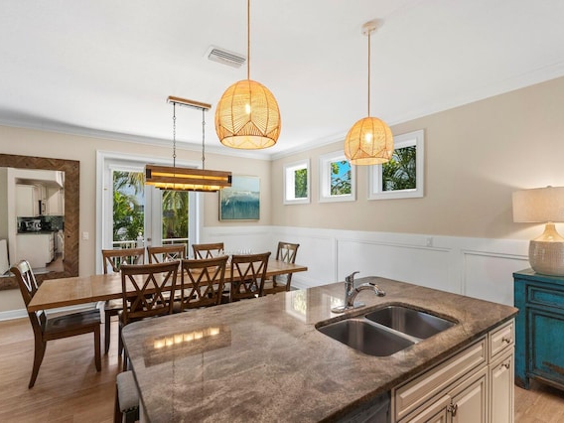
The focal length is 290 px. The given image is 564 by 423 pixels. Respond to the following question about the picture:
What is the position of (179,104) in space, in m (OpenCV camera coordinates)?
(-1.18, -1.22, 3.32)

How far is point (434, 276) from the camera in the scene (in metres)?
3.37

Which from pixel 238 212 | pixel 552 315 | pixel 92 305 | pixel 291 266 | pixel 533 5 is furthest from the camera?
pixel 238 212

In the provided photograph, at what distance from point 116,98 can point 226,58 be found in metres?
1.61

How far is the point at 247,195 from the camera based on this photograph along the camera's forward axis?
19.2 feet

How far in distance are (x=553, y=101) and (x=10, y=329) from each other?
6.32 m

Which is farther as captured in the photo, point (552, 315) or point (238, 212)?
point (238, 212)

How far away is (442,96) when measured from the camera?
3.21 meters

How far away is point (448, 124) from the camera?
3.29m

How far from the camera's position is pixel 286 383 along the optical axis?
3.16 feet

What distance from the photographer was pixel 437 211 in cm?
337

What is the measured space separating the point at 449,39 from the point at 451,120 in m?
1.32

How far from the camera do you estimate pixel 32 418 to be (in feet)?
6.71

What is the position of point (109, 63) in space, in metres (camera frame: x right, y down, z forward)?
(-1.46, -1.25, 2.45)

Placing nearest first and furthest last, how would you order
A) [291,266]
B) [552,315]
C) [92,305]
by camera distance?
[552,315], [291,266], [92,305]

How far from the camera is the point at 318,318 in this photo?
5.08 ft

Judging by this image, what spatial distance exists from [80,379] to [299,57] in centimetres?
331

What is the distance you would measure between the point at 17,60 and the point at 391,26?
117 inches

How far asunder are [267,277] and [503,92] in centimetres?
301

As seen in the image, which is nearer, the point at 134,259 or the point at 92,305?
the point at 134,259

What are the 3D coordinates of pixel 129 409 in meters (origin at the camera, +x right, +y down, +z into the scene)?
(-0.63, 0.82, 1.20)

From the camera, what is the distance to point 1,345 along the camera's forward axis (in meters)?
3.14

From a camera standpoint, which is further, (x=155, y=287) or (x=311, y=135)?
(x=311, y=135)
